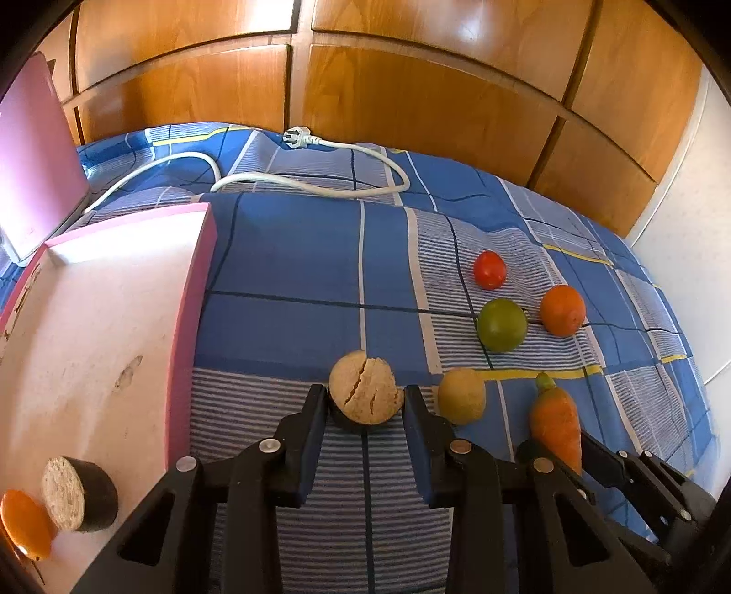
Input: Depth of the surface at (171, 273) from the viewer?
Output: The depth is 151 mm.
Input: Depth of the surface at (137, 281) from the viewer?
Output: The depth is 143 mm.
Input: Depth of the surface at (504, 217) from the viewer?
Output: The depth is 255 mm.
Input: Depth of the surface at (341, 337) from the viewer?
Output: The depth is 154 mm.
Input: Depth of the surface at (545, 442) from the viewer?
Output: The depth is 115 mm.
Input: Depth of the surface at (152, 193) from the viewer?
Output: The depth is 177 mm.
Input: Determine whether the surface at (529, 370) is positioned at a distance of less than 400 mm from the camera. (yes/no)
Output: yes
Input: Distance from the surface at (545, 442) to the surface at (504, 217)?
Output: The distance is about 228 mm.
